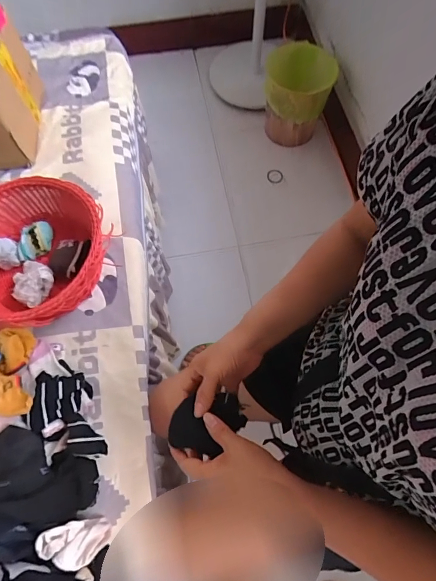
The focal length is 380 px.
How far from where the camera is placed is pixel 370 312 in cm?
29.9

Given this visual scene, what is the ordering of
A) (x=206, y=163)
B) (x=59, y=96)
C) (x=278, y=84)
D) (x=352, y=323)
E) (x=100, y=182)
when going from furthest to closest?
(x=206, y=163) > (x=278, y=84) > (x=59, y=96) > (x=100, y=182) > (x=352, y=323)

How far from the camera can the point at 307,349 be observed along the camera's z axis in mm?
530

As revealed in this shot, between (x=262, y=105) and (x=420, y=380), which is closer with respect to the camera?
(x=420, y=380)

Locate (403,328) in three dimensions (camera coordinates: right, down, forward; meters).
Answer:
(0.139, 0.029, 0.284)

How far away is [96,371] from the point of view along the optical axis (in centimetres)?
65.5

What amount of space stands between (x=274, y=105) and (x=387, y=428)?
1.24 meters

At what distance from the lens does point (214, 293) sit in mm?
1350

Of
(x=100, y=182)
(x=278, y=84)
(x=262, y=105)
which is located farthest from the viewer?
(x=262, y=105)

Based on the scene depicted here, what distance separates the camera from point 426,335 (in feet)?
0.90

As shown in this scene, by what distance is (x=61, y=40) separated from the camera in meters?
0.99

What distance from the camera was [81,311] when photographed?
2.259ft

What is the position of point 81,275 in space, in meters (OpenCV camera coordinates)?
(-0.219, -0.024, 0.609)

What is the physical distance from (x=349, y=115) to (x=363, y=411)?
4.022ft

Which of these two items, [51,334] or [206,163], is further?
[206,163]

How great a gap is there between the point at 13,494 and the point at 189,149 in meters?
1.48

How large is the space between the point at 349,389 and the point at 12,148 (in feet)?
2.56

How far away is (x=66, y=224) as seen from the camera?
783mm

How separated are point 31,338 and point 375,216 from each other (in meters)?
0.53

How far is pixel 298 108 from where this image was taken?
125.7 cm

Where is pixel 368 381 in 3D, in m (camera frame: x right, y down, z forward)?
(0.133, 0.080, 0.333)

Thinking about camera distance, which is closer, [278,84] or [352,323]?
[352,323]

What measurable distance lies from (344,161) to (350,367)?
113.7 centimetres
